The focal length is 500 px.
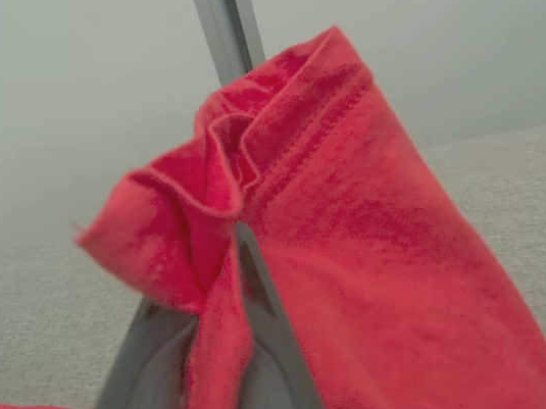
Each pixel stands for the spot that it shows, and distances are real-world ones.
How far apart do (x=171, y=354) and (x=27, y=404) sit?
0.691 ft

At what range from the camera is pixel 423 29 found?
623 millimetres

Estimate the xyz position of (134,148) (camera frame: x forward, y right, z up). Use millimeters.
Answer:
(728, -206, 83)

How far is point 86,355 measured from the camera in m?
0.258

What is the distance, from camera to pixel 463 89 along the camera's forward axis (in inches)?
26.16

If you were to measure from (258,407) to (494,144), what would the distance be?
343 millimetres

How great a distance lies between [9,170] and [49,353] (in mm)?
590

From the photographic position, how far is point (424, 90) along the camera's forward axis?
2.189 feet

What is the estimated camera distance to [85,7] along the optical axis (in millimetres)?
613

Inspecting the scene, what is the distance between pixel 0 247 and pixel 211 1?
0.387 m

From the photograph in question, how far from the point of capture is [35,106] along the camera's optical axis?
2.271ft

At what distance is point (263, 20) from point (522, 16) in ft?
0.962

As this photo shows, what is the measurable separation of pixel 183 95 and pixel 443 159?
0.416 metres

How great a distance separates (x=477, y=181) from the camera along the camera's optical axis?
0.325 m

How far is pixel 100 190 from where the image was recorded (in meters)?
0.755

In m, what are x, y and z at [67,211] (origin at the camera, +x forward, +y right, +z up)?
(0.792, -0.335, -0.012)

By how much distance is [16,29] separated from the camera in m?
0.628

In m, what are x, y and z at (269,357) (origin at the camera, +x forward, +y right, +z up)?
(0.071, -0.001, -0.021)
